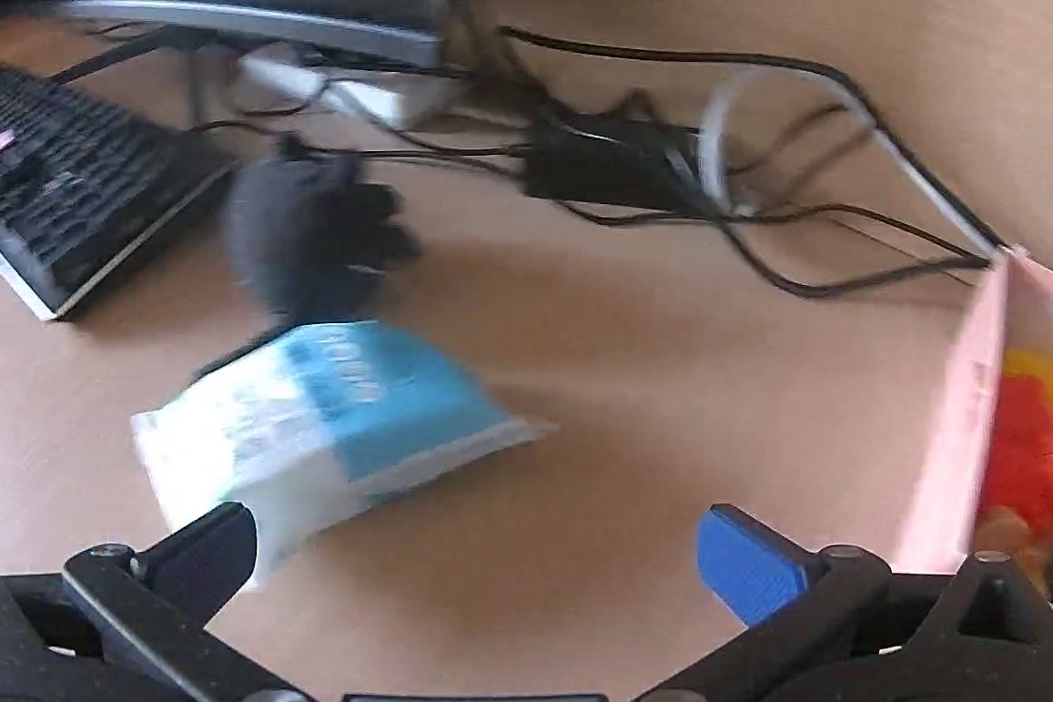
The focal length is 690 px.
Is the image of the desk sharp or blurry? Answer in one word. Blurry
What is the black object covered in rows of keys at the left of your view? It is a computer keyboard.
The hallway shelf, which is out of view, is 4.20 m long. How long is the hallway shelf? The hallway shelf is 4.20 m long.
Looking at this photo, what's the depth of the pink box at (975, 407) in centimetres? Digits only. 19.8
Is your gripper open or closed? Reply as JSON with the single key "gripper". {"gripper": "open"}
